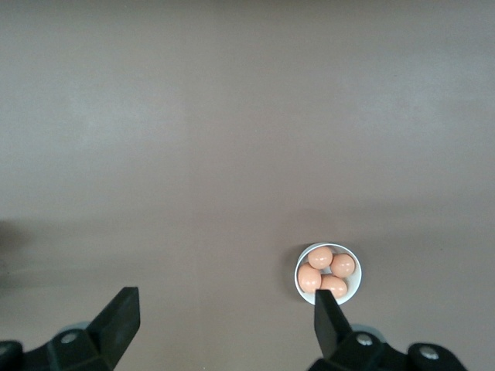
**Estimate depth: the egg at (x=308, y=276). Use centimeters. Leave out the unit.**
52.4

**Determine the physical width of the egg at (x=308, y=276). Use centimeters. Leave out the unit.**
4.0

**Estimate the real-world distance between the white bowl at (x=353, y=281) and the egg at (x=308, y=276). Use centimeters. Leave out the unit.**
8.4

